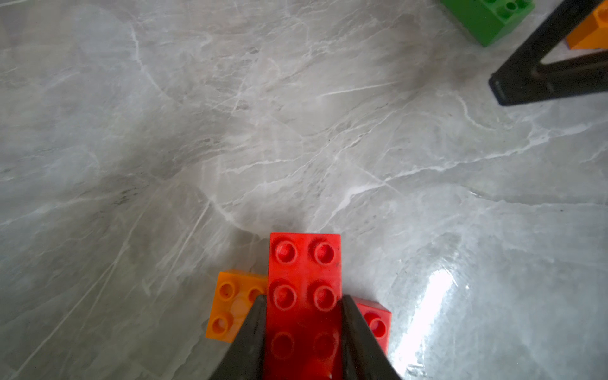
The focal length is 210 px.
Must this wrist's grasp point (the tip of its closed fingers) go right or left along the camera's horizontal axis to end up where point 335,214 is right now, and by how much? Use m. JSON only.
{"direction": "right", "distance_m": 0.023}

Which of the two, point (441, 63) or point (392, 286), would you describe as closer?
point (392, 286)

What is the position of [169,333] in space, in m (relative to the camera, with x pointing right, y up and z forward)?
(-0.083, -0.085, 0.133)

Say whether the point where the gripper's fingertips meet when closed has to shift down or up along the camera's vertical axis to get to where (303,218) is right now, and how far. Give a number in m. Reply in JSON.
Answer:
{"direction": "up", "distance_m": 0.031}

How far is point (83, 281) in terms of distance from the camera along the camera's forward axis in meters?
0.14

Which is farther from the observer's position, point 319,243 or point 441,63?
point 441,63

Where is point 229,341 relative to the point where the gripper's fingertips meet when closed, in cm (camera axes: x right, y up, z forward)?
(-4.0, -2.8, 2.0)

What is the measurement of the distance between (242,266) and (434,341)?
0.413 feet

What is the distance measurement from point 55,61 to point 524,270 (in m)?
0.39

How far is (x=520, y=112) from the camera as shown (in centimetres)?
16.3

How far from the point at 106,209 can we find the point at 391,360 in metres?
0.21

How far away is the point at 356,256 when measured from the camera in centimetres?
14.1

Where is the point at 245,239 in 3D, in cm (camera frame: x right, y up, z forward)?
(-3.9, -3.3, 14.5)

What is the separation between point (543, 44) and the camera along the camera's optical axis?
8.6 cm

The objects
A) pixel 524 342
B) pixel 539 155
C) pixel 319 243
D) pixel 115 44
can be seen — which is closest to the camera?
pixel 319 243

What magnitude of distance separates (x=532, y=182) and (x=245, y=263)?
8.11 inches

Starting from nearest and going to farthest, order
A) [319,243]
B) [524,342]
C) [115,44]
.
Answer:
[319,243] < [524,342] < [115,44]

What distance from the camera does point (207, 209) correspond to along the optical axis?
150 mm

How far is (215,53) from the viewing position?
18.2 centimetres

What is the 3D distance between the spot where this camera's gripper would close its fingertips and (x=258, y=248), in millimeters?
58

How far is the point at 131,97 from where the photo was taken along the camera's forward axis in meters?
0.17

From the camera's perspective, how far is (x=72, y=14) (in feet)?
0.64

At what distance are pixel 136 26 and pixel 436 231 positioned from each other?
0.29m

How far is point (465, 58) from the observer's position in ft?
0.58

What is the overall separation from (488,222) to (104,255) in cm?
26.1

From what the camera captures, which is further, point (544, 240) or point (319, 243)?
point (544, 240)

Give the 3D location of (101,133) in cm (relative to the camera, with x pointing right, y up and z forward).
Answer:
(-15.6, 3.9, 16.6)
